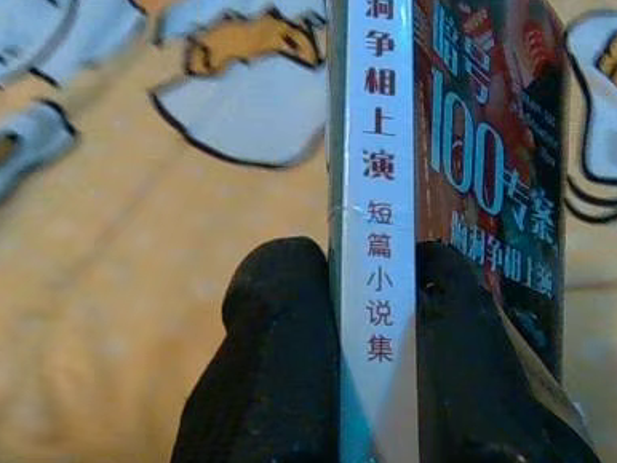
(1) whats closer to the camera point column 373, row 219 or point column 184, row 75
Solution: point column 373, row 219
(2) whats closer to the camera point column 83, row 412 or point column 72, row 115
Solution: point column 83, row 412
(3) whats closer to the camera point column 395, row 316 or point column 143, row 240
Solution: point column 395, row 316
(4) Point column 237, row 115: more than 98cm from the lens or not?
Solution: no
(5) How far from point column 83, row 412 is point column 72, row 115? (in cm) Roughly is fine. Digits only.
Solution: 21
